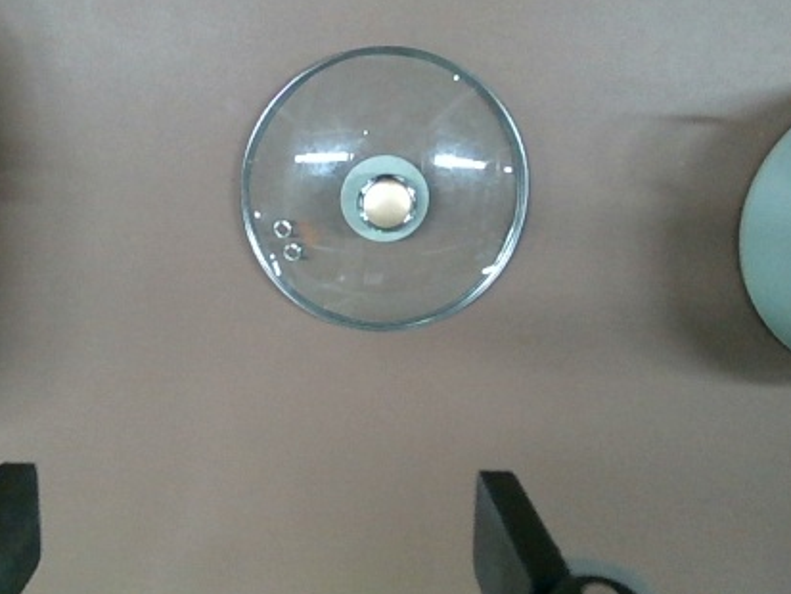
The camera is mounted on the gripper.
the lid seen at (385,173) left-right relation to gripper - Right
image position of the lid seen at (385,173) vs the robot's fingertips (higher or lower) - Higher
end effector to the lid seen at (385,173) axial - 43.1 centimetres
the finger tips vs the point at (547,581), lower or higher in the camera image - Higher
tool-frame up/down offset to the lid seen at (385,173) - Up by 7.0 centimetres
